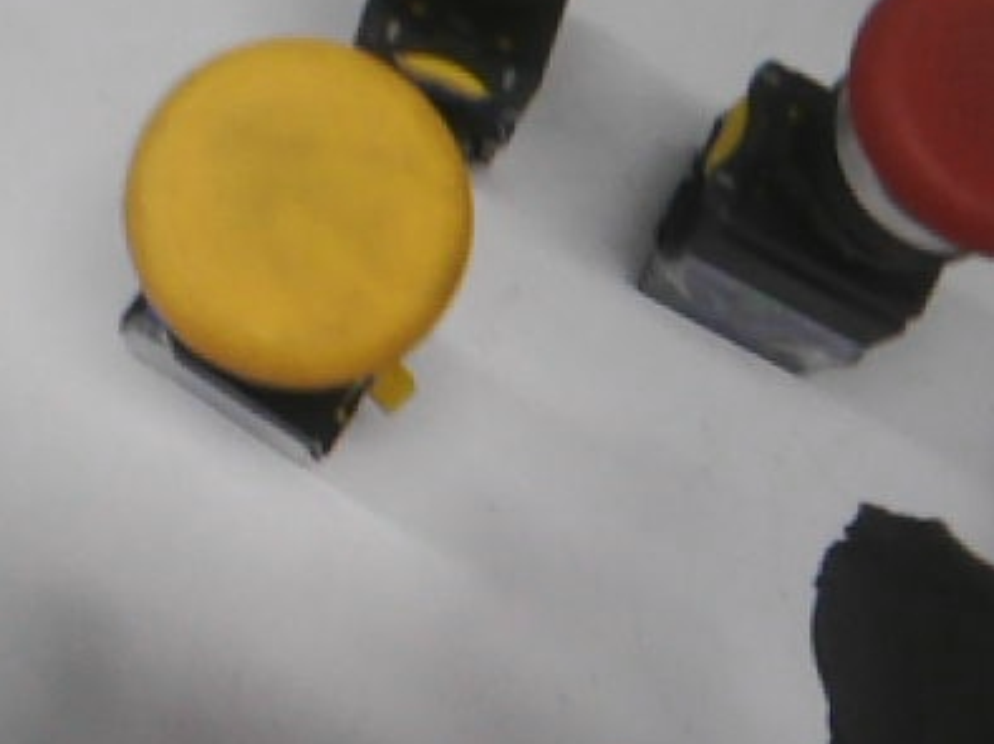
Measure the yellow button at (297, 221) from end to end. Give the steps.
Physical size ≈ 3.9 cm
Edge pixels: (297, 41), (297, 387)
Size in the image = 387 - 41 = 346 px
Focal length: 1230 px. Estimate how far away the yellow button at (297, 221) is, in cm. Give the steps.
Distance = focal length * physical size / size in the image = 1230 * 3.9 / 346 = 13.9 cm
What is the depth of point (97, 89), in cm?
21.1
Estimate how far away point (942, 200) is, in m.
0.147
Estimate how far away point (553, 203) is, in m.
0.219
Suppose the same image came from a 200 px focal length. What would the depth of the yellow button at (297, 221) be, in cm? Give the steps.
Distance = focal length * physical size / size in the image = 200 * 3.9 / 346 = 2.3 cm
